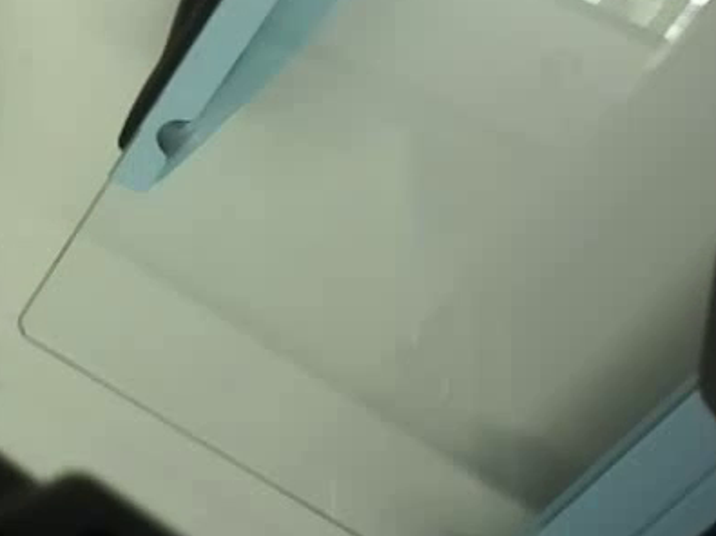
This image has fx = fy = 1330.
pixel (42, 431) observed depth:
40 centimetres.
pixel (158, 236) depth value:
36 centimetres.
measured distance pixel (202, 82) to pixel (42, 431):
17 centimetres.
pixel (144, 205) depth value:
36 centimetres.
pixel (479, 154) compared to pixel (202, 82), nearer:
Pixel (202, 82).
